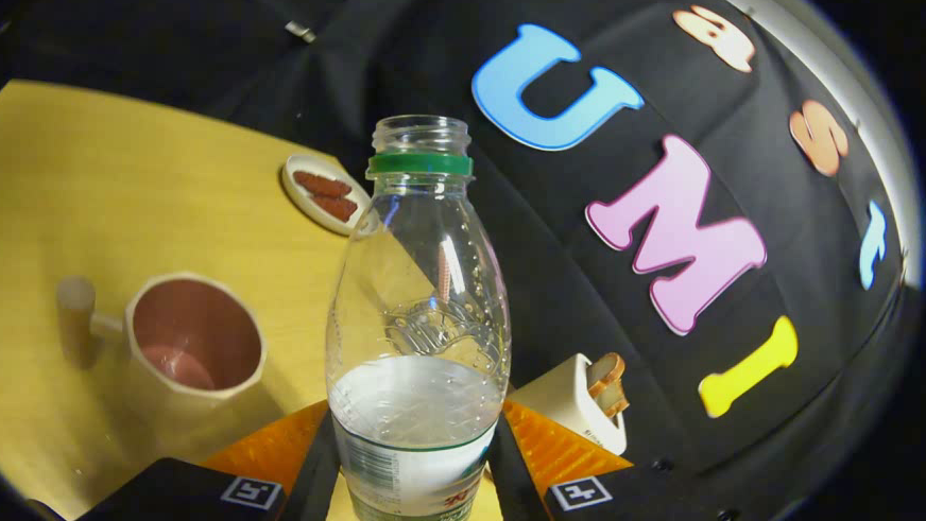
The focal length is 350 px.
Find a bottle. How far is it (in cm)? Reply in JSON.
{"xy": [417, 325], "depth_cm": 9.2}
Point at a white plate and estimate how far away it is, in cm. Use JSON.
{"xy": [299, 162], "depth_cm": 64.1}
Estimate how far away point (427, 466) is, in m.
0.093
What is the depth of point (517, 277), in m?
0.634
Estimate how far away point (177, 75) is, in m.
0.604
